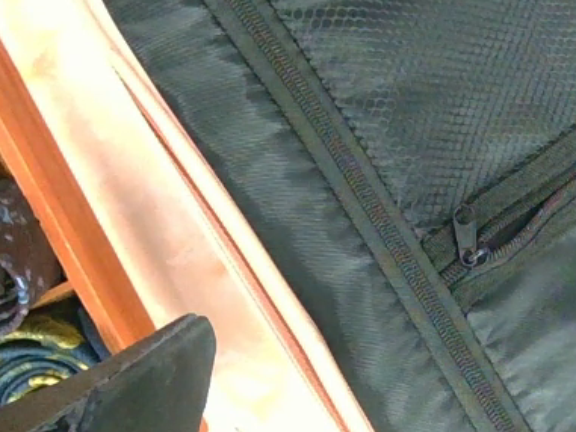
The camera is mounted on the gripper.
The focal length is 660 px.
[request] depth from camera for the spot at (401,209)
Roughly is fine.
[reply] About 25 centimeters.
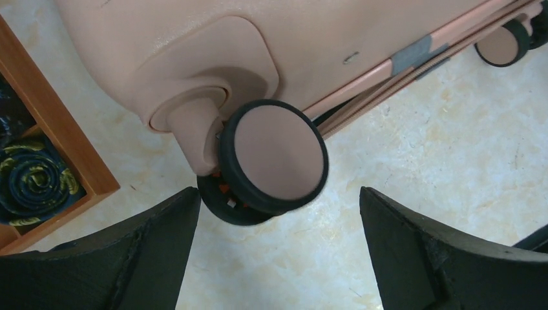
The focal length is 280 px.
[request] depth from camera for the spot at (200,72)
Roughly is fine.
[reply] About 12 centimeters.
